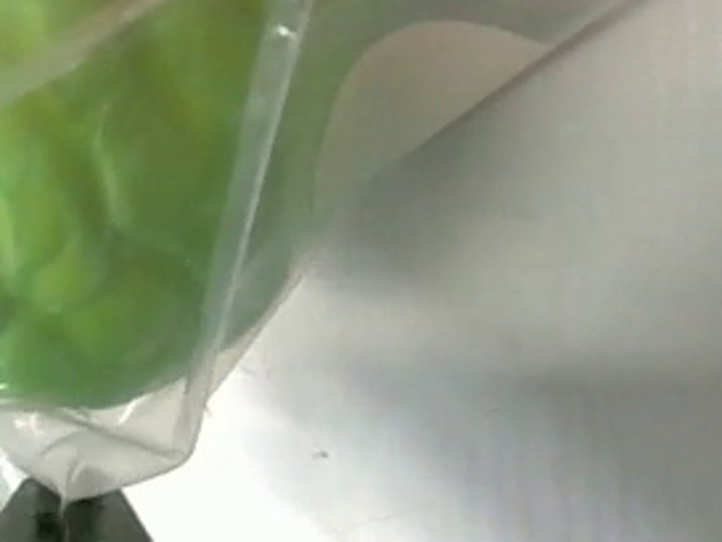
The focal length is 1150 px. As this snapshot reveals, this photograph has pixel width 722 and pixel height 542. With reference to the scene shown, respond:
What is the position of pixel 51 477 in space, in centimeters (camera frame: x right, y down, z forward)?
(-3.5, 2.3, 12.6)

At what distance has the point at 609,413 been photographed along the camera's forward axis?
132 mm

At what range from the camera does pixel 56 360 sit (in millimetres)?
113

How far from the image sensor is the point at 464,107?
5.32 inches

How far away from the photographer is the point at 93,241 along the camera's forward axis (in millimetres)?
109

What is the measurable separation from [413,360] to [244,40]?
6.1 cm

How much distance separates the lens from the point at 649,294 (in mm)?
124

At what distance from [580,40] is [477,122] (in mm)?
17

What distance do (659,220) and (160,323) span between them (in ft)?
0.16

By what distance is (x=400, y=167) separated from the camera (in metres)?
0.15

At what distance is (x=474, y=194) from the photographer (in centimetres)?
14.0

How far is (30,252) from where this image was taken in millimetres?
107

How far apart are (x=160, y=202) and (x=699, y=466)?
0.197 ft

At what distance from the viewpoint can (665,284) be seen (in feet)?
0.40

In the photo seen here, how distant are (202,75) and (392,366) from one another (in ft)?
0.21

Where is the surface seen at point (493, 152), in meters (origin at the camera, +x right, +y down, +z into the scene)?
(0.014, -0.013, 0.136)

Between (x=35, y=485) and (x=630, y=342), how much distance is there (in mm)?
66

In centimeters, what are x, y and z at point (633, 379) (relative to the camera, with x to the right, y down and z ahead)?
(2.7, 1.1, 12.9)
